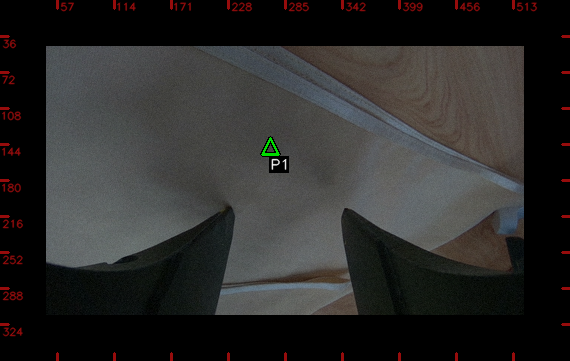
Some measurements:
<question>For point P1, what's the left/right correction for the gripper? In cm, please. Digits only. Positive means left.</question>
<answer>+0.9</answer>
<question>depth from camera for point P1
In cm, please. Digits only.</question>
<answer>13.6</answer>
